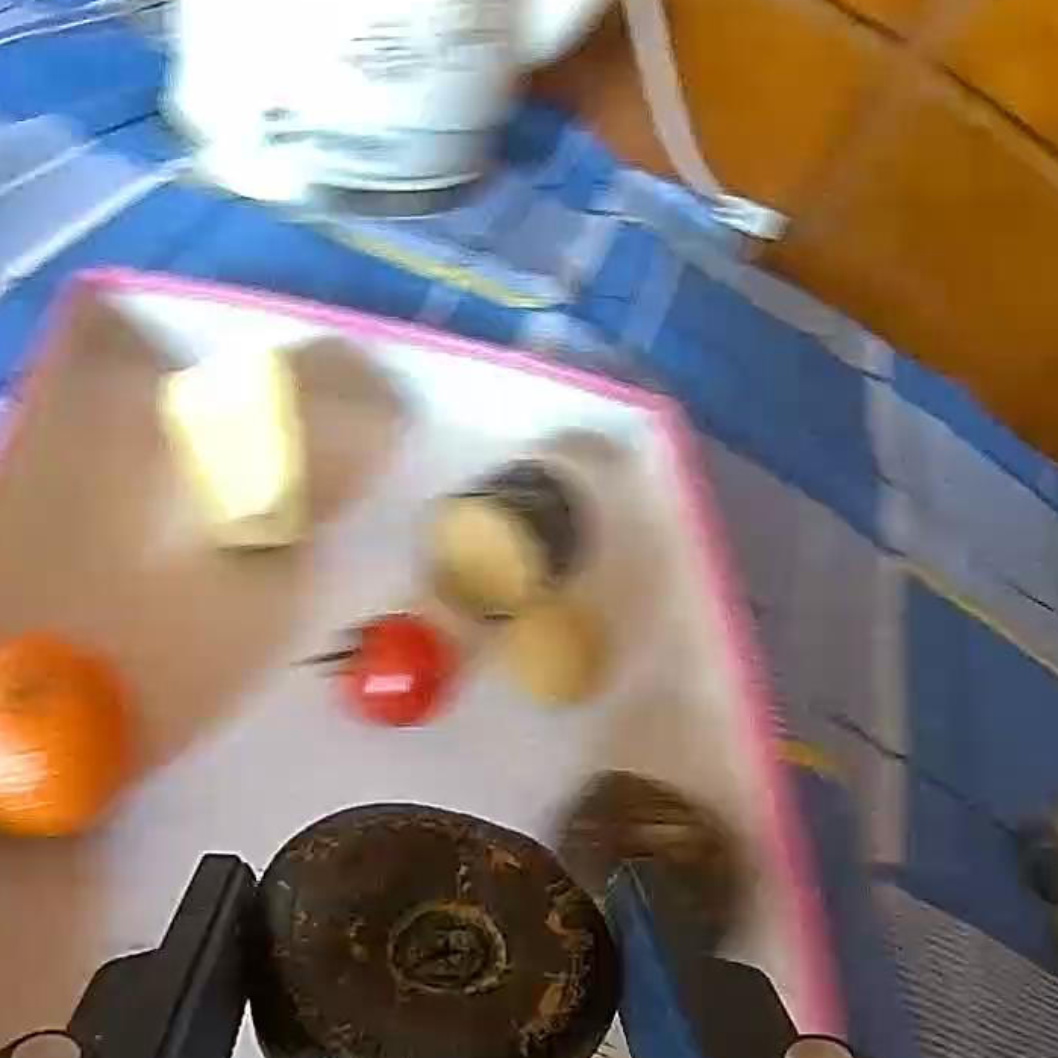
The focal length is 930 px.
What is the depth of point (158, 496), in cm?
23.7
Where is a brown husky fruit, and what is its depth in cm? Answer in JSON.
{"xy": [663, 829], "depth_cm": 19.2}
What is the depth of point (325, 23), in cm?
29.8
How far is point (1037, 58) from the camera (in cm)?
35.8
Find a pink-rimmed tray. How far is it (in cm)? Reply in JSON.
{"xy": [704, 555], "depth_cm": 25.3}
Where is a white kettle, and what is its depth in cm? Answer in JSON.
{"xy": [352, 3], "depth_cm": 29.3}
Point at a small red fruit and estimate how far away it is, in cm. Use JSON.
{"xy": [394, 670], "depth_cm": 20.4}
